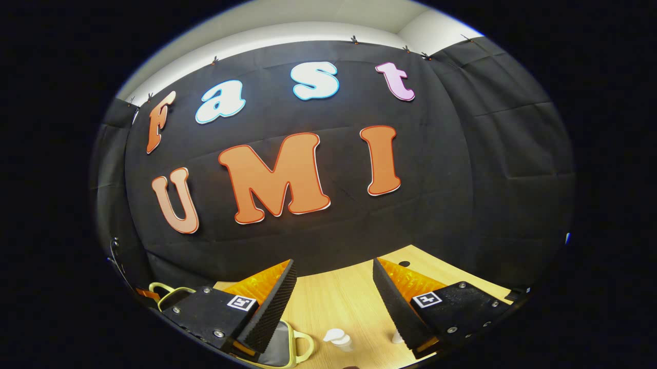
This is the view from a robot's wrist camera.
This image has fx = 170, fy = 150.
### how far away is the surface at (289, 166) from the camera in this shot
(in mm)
about 532 mm

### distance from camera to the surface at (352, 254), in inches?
about 26.5 in

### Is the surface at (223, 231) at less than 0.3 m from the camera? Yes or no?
no

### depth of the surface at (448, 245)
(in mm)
about 700 mm

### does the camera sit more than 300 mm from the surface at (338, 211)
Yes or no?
yes

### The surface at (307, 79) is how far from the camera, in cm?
about 50.2 cm

